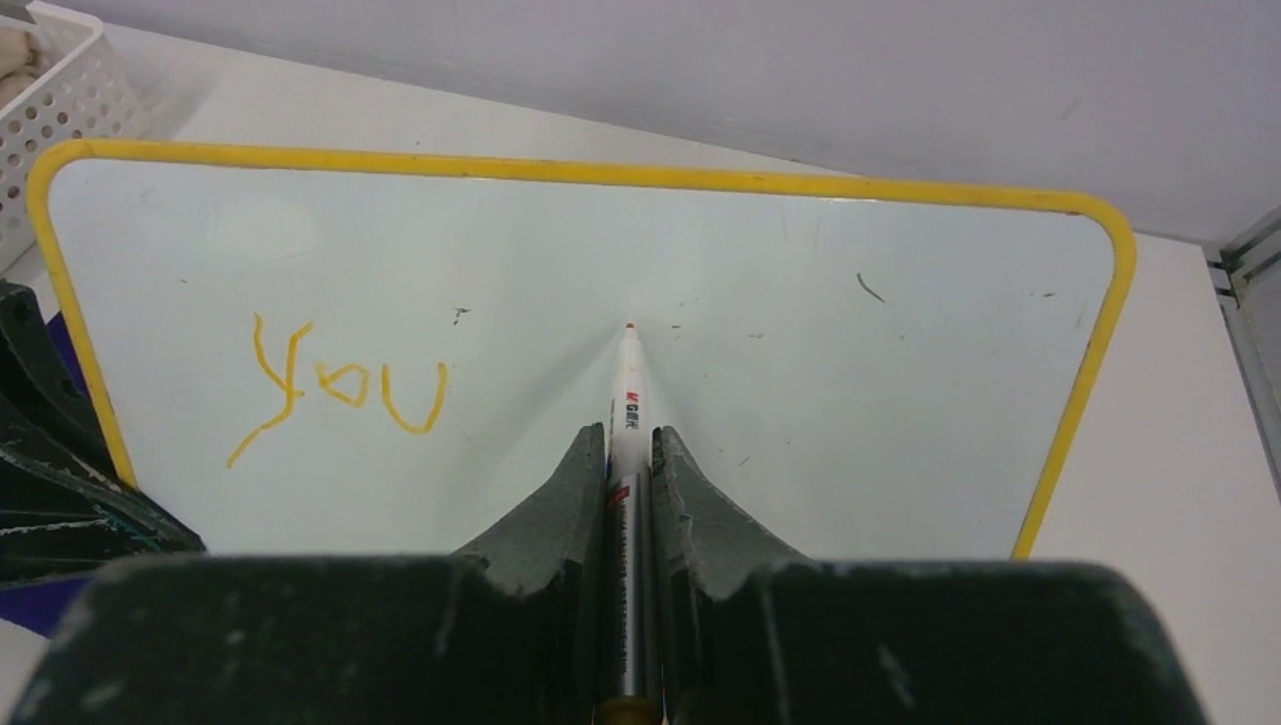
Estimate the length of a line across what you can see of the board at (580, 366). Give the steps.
Real size ≈ 34.6 cm
Edges: (74, 341), (1088, 392)
Size in pixels = √((1088 - 74)² + (392 - 341)²) = 1015 px
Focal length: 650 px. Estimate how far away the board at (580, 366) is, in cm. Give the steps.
Depth = focal length · real size / size in pixels = 650 · 34.6 / 1015 = 22.2 cm
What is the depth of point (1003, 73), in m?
0.482
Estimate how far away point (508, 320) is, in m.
0.219
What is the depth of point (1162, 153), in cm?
50.9
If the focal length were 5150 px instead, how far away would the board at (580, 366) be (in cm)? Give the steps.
Depth = focal length · real size / size in pixels = 5150 · 34.6 / 1015 = 175.6 cm
